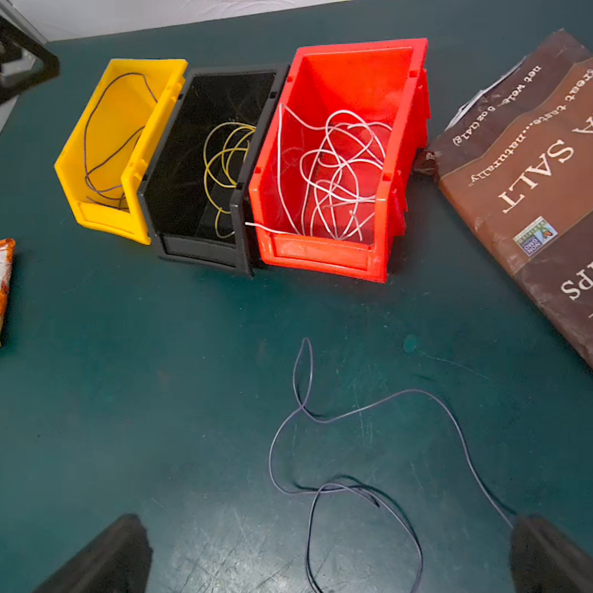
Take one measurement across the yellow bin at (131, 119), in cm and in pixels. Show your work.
True size ~ 19.2 cm
Edge pixels: (97, 229), (133, 59)
Size in pixels = sqrt((133 - 97)**2 + (229 - 59)**2) = 174 px
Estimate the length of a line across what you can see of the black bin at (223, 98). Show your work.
True size ~ 19.3 cm
Edge pixels: (192, 262), (222, 68)
Size in pixels = sqrt((222 - 192)**2 + (262 - 68)**2) = 196 px
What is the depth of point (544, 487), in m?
0.26
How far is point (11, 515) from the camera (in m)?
0.40
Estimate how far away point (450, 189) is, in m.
0.33
